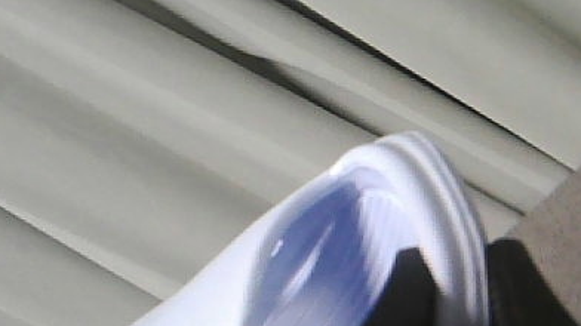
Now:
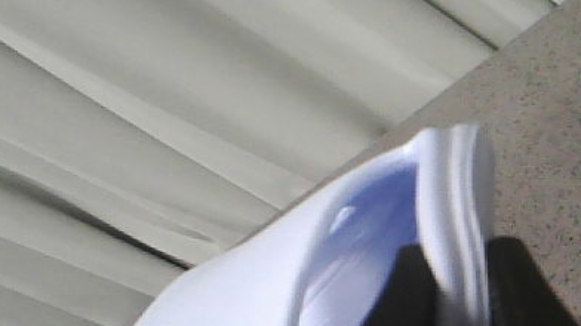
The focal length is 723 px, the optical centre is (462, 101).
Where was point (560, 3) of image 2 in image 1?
[576, 169]
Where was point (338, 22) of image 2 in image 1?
hidden
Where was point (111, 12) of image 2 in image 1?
[175, 211]
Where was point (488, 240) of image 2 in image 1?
on the gripper
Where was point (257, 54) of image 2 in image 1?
hidden
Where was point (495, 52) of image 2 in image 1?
[523, 217]
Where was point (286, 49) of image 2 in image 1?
hidden
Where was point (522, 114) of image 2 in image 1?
[552, 276]
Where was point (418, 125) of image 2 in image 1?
hidden
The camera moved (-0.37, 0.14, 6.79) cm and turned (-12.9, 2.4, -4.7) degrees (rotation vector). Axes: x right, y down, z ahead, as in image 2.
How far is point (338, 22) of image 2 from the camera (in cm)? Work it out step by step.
Same point in image 1: hidden, so can't triangulate
Depth: about 66.6 cm
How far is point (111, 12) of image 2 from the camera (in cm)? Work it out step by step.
Same point in image 1: (175, 211)
Lens distortion: small
Corrected for the turn = (175, 211) rotated by (12.9, -2.4, 4.7) degrees = (139, 22)
Parallax in x = 139 - 111 = 28 px
Pixels from centre = 139 - 462 = -323 px
Depth = (focal length * move right - pixels from centre * move ahead) / parallax = (723 * (-0.37) - (-323) * 6.79) / 28 = (-267.51 - (-2193.17)) / 28 = 1925.66 / 28 = 68.8 cm
